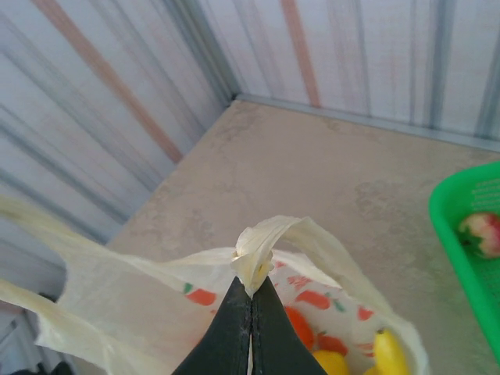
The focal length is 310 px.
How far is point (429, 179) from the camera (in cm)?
51.6
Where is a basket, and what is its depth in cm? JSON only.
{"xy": [469, 191], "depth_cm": 40.3}
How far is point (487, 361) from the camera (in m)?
0.36
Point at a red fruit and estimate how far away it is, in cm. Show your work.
Position in the image: (326, 343)
Edge pixels: (318, 340), (347, 348)
Apparent span = sqrt((347 - 318)**2 + (348 - 340)**2) = 30 px
True span ~ 3.8 cm
Depth = focal length * true span / apparent span = 310 * 3.8 / 30 = 39.3 cm
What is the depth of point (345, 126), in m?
0.66
